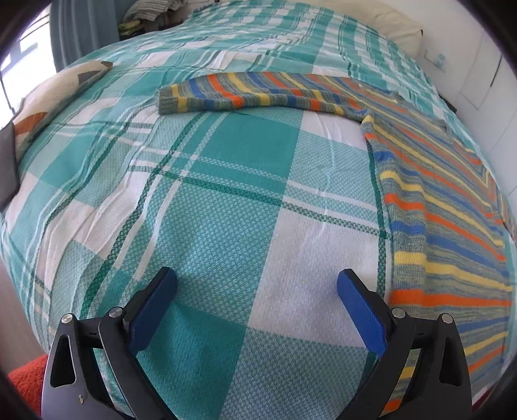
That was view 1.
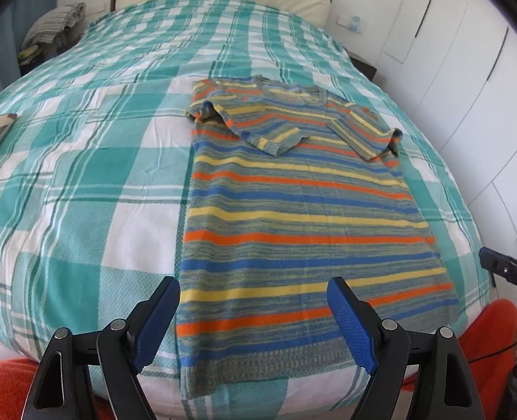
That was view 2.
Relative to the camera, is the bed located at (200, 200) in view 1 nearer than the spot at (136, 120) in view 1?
yes

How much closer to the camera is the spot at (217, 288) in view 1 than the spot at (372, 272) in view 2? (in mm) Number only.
119

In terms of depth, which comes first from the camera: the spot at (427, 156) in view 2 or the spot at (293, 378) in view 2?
spot at (293, 378) in view 2

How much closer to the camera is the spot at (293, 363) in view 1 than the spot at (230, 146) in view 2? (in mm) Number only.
209

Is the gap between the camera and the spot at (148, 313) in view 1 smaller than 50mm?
no

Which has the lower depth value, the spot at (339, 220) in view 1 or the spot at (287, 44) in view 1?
spot at (339, 220) in view 1

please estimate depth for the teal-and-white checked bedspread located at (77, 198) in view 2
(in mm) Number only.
199

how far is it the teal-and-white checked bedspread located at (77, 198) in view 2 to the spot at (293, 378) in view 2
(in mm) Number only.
306

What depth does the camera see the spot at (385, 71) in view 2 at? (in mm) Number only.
1424

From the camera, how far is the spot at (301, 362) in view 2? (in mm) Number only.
160

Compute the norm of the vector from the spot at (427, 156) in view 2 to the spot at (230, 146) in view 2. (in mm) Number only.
496

